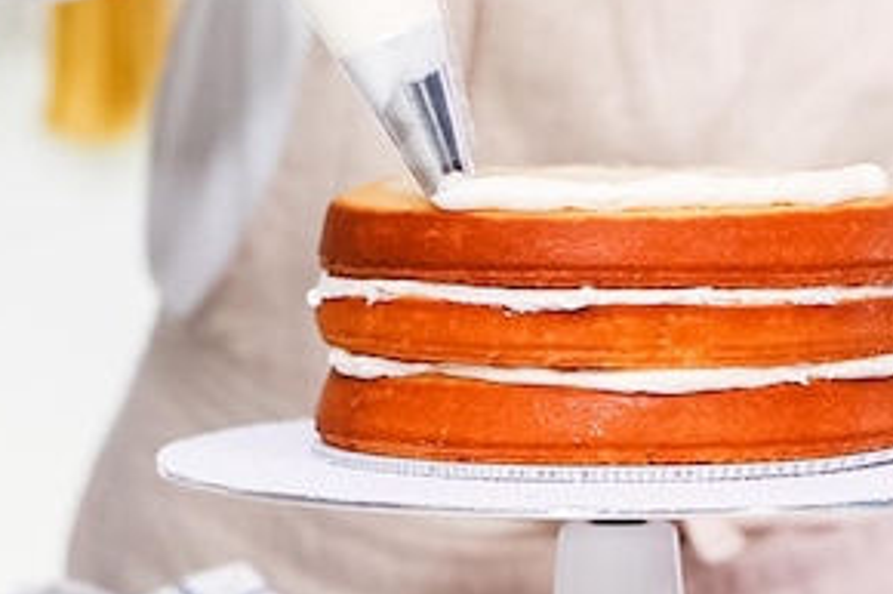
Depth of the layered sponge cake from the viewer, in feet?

4.9 ft

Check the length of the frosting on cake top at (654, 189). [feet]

0.5 ft

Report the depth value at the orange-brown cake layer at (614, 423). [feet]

4.9 ft

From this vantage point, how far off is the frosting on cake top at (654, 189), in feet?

5.0 ft

